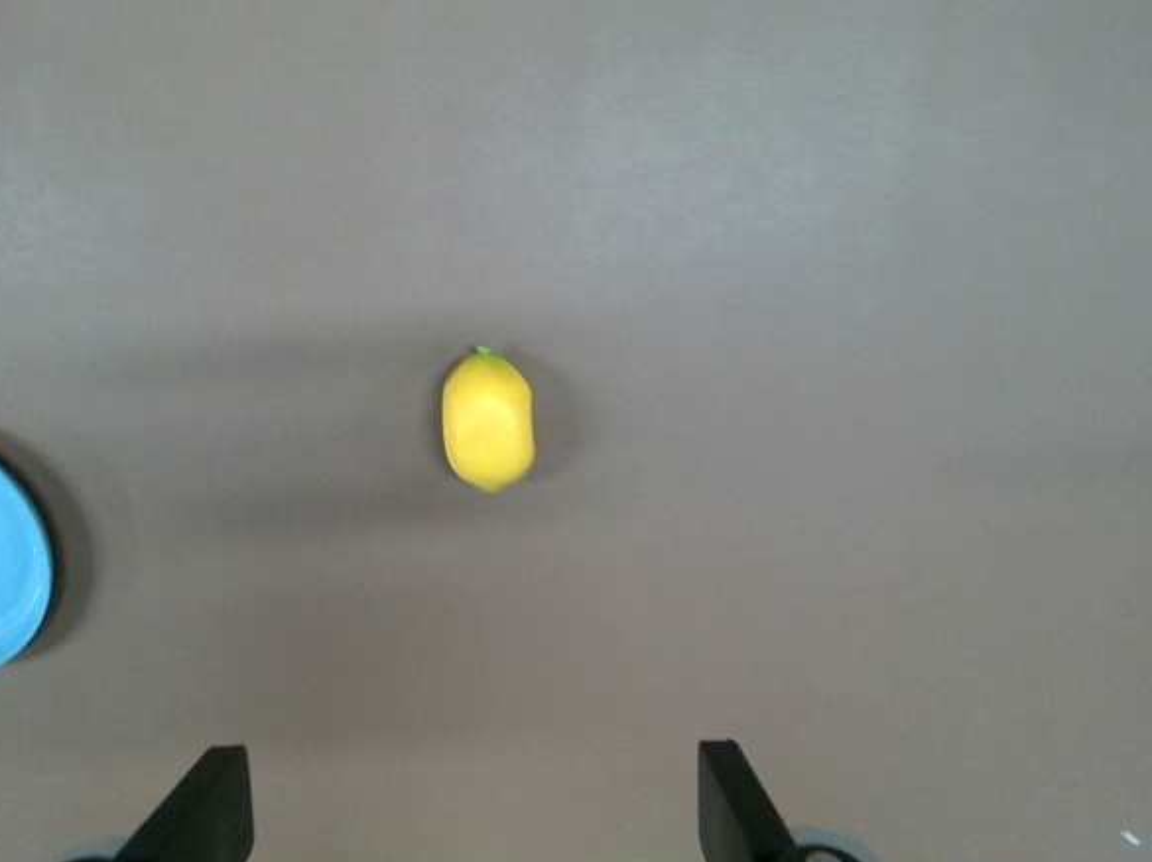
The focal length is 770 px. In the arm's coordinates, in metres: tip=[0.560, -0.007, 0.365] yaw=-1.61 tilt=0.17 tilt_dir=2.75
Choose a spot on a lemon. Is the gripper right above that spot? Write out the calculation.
Lemon: pixel (489, 431)
Spot straight below the gripper: (535, 426)
Gap right in the image ≈ -0.028 m
Gap up in the image ≈ 0.000 m
Image right, in the arm's axes = (cos(yaw), sin(yaw)) = (cos(-1.61), sin(-1.61)) = (-0.039, -0.999)
Image up, in the arm's axes = (-sin(yaw), cos(yaw)) = (0.999, -0.039)
Move = gap right · image right + gap up · image up = -0.028 · (-0.039, -0.999) + 0.000 · (0.999, -0.039) = (0.001, 0.028) m
Goal = tip + move = (0.560, -0.007) + (0.001, 0.028) = (0.561, 0.021) m
Distance to move = √(0.001² + 0.028²) = 0.028 m
Lined up (within 0.02 m)? 0.028 ≥ 0.02, so no
